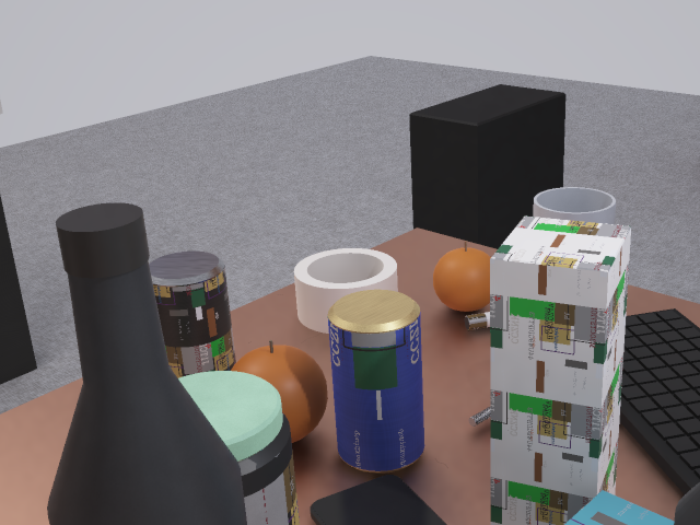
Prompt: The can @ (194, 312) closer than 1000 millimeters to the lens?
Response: yes

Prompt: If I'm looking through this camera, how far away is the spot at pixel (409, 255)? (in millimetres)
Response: 1073

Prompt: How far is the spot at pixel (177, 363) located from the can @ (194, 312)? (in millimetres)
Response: 48

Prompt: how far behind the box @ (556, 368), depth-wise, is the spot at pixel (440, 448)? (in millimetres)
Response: 168

